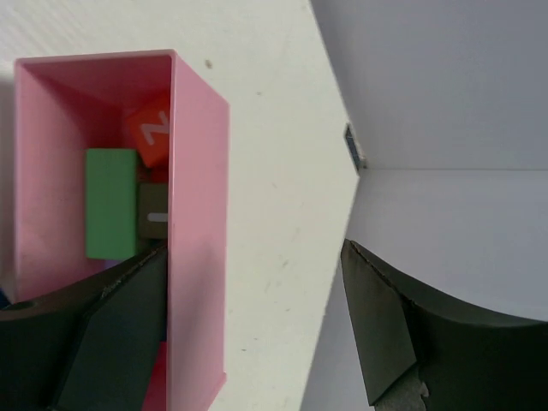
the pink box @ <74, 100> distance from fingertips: 116 mm
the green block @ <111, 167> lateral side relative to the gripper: left
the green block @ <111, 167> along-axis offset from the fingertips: 39 mm
